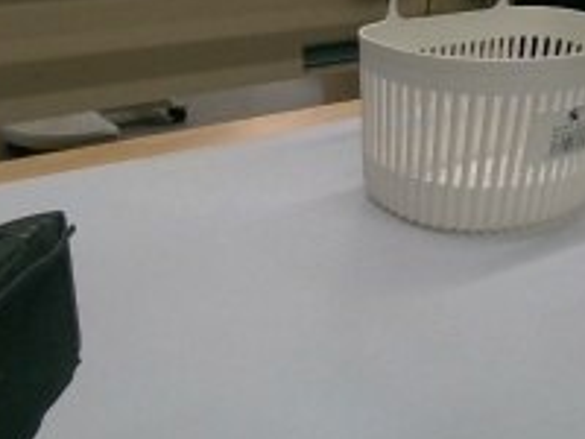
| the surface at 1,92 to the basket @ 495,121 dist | 1.312 meters |
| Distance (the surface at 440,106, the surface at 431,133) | 0.016 meters |
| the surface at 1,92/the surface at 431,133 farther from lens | the surface at 1,92 |
